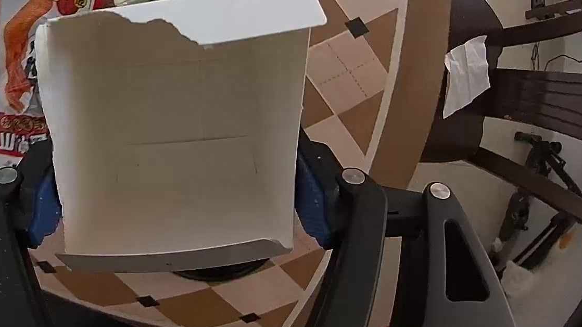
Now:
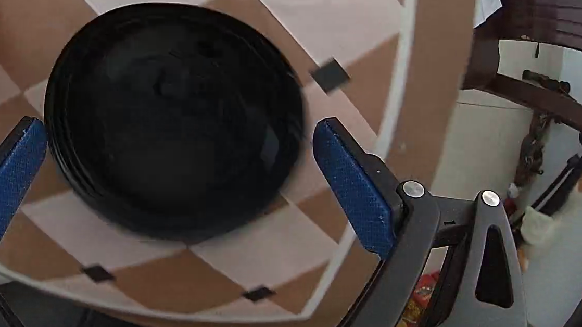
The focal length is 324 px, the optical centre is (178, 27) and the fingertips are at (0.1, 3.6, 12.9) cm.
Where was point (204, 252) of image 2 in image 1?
[220, 290]
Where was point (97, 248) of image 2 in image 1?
[150, 284]
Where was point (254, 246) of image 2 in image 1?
[250, 287]
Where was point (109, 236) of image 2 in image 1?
[161, 277]
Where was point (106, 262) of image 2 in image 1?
[155, 294]
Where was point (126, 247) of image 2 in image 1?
[171, 285]
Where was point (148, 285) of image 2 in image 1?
[179, 309]
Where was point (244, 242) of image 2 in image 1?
[244, 285]
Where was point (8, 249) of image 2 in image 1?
[83, 285]
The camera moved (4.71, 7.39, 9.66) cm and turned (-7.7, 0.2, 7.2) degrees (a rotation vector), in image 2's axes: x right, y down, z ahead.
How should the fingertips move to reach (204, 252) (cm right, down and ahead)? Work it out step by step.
In image 1: (220, 290)
Lens distortion: too large to triangulate
Depth by eye: about 13.8 cm
Right of the camera: about 1.4 cm
Down from the camera: about 11.7 cm
From the fingertips = (right, down, depth) - fingertips = (1.4, 11.7, 13.8) - (0.1, 3.6, 12.9) = (1.3, 8.1, 0.9) cm
Between the fingers? no
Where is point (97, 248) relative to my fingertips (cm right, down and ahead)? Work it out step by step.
In image 1: (150, 284)
Lens distortion: too large to triangulate
Depth by eye: about 14.0 cm
Right of the camera: about -4.4 cm
Down from the camera: about 11.9 cm
From the fingertips = (right, down, depth) - fingertips = (-4.4, 11.9, 14.0) - (0.1, 3.6, 12.9) = (-4.5, 8.3, 1.1) cm
Between the fingers? no
